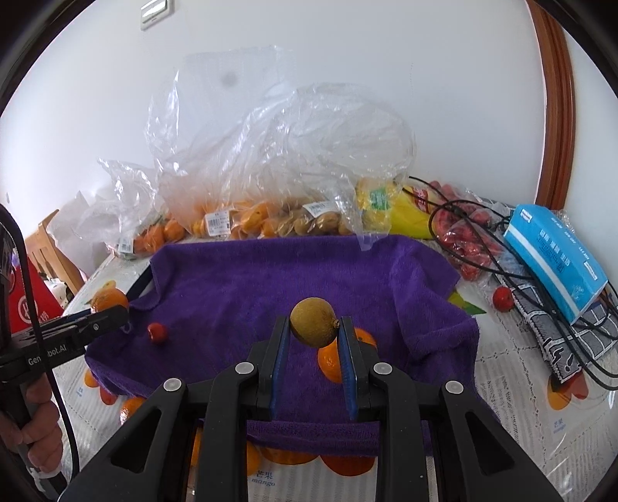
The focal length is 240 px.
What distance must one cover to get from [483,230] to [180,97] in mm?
433

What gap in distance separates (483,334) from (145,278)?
1.307 ft

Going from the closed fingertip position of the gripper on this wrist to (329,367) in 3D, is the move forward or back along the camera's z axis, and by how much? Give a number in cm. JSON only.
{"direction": "forward", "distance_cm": 2.4}

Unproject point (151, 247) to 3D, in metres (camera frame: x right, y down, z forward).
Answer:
(-0.286, -0.027, 0.350)

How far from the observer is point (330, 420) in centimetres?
14.2

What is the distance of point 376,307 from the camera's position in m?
0.222

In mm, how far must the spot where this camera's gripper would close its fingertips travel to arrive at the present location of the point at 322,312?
21

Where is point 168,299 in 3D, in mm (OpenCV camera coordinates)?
(-183, 47, 257)

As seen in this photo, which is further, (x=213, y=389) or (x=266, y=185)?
(x=266, y=185)

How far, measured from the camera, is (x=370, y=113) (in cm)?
15.0

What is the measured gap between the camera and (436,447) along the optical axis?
51mm

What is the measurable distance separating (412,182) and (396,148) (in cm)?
20.1

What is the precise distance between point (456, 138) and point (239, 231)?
410 millimetres

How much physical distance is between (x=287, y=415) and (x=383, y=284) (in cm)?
16.1

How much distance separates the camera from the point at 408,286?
20.5 cm

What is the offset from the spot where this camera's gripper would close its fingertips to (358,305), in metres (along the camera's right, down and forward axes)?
(0.043, 0.005, 0.098)

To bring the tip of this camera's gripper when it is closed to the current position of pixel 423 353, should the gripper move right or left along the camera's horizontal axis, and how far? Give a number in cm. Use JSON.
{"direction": "right", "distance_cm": 7.8}

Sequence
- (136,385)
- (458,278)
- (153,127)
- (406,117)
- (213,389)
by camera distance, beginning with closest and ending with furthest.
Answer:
1. (213,389)
2. (136,385)
3. (153,127)
4. (458,278)
5. (406,117)

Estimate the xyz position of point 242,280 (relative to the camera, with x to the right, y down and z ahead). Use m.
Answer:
(-0.085, 0.022, 0.275)

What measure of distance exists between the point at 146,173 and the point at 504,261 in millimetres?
464

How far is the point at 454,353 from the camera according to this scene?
0.138 metres

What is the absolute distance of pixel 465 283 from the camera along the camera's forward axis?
233 millimetres

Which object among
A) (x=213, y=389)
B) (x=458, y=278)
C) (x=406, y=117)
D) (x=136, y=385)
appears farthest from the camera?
(x=406, y=117)

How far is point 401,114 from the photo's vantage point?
327 millimetres

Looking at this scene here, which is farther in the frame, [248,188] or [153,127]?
[248,188]

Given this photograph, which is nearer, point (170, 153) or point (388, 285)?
point (170, 153)

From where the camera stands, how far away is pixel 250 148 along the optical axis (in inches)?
9.79
